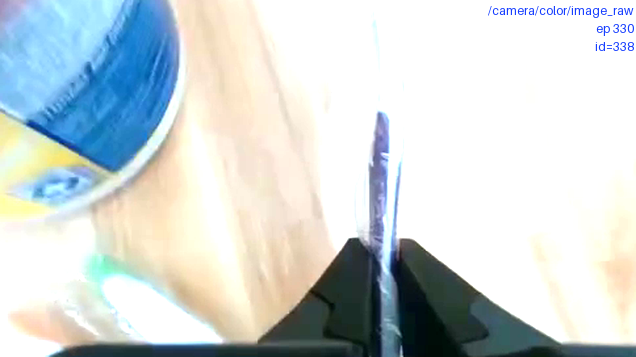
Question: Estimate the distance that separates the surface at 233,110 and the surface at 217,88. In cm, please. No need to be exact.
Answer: approx. 1 cm

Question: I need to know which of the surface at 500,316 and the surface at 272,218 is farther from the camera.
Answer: the surface at 272,218

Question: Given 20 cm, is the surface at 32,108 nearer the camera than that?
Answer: yes

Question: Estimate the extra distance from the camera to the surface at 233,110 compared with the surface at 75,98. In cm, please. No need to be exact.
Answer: approx. 6 cm

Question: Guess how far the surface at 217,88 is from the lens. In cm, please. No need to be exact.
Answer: approx. 17 cm

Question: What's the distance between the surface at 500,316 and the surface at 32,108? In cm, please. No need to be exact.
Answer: approx. 10 cm

